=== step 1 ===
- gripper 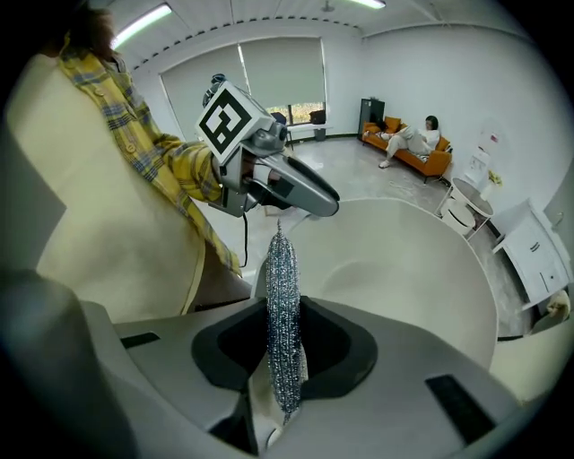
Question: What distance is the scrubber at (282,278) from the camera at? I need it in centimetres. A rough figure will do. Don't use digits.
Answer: Nine centimetres.

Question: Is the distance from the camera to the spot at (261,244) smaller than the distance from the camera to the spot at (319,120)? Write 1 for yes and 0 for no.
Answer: 1

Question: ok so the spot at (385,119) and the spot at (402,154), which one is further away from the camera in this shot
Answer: The spot at (385,119).

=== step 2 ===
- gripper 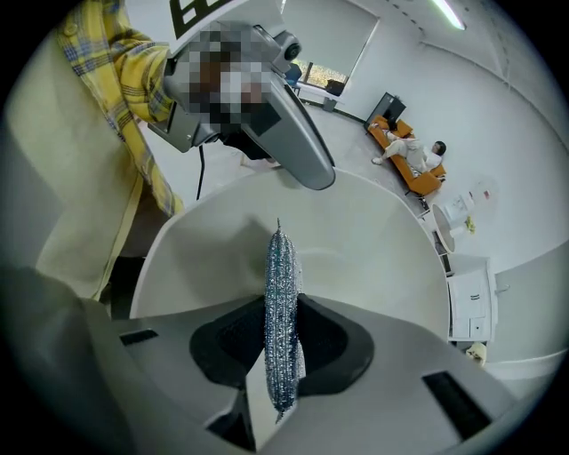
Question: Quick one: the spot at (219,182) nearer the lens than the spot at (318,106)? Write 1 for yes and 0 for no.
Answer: 1

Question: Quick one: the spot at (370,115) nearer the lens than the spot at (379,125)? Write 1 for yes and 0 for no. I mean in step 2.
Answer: 0

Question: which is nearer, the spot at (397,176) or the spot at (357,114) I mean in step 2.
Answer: The spot at (397,176).

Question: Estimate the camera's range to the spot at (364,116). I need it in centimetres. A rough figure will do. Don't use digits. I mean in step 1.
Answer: Two hundred twenty-eight centimetres.

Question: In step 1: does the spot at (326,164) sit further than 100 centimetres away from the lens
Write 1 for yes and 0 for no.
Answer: 1

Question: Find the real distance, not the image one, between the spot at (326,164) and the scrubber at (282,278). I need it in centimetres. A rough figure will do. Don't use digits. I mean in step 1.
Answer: Two hundred forty-five centimetres.

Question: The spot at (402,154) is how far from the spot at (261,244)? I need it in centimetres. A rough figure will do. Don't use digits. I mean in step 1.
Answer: Two hundred fifty-two centimetres.

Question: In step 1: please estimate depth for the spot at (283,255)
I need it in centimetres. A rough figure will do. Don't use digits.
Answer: Ten centimetres.

